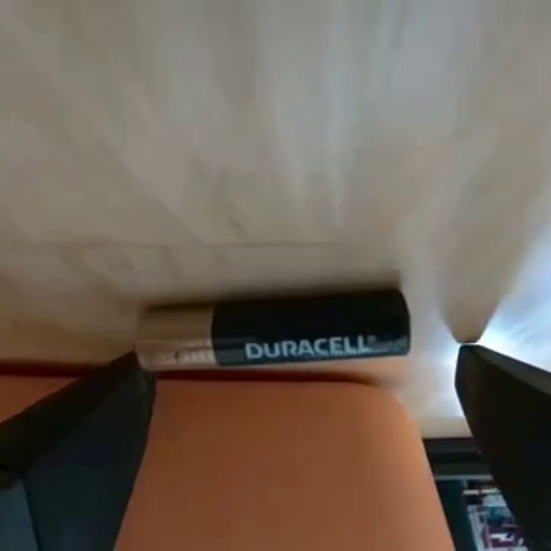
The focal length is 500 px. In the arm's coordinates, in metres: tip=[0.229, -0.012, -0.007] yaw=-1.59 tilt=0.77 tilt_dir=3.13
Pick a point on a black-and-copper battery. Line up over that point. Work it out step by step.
Black-and-copper battery: at (279, 351)
Spot straight below the gripper: (304, 348)
Offset right in the image ≈ -0.006 m
Offset up in the image ≈ 0.024 m
Image right, in the arm's axes = (cos(yaw), sin(yaw)) = (cos(-1.59), sin(-1.59)) = (-0.019, -1.000)
Image up, in the arm's axes = (-sin(yaw), cos(yaw)) = (1.000, -0.019)
Move = offset right × image right + offset up × image up = -0.006 × (-0.019, -1.000) + 0.024 × (1.000, -0.019) = (0.024, 0.006) m
Goal = tip + move = (0.229, -0.012) + (0.024, 0.006) = (0.253, -0.006) m
Length of the move = √(0.024² + 0.006²) = 0.025 m
Lined up already (within 0.02 m)? 0.025 ≥ 0.02, so no
